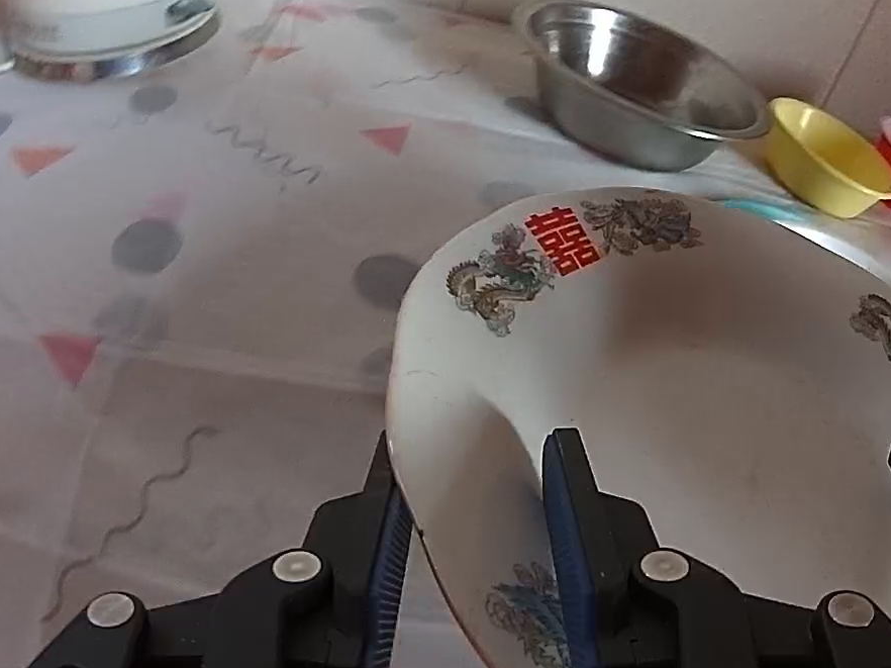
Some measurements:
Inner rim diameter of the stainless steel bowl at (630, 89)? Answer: 16 centimeters
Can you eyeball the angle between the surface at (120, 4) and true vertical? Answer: 2°
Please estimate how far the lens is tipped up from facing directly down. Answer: 41°
